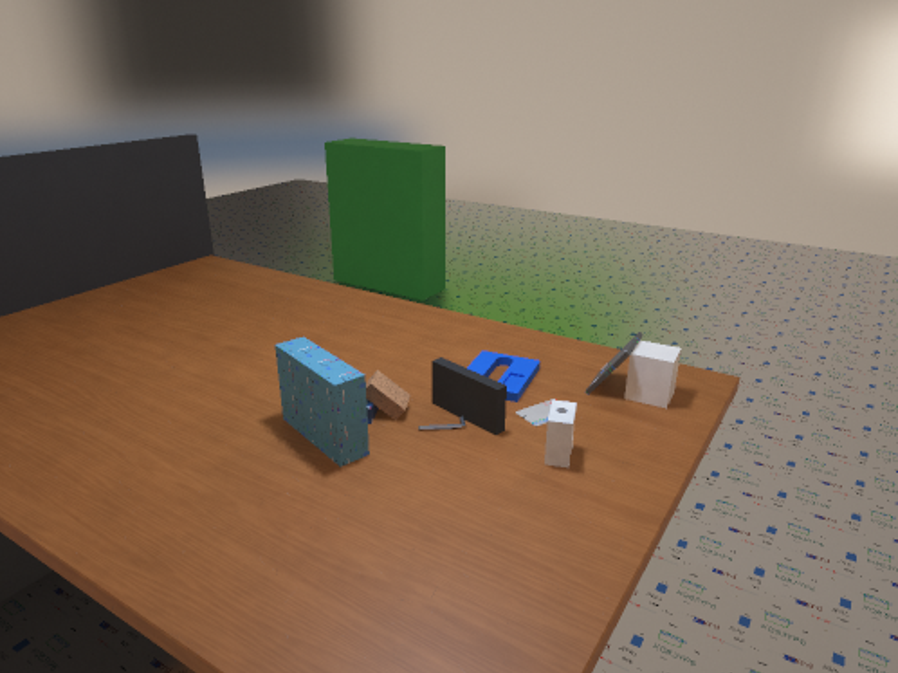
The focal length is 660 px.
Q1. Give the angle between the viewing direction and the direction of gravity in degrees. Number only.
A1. 67

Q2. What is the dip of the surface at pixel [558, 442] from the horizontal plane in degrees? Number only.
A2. 90

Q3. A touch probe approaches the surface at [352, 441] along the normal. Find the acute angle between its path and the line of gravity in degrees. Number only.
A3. 90

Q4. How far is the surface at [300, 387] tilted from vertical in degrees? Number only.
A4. 0

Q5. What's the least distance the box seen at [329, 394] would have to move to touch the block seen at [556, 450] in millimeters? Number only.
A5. 255

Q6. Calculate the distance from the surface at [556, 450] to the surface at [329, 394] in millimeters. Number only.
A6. 329

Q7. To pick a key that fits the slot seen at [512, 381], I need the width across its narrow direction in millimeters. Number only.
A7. 26

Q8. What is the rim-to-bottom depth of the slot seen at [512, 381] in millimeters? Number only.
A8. 5

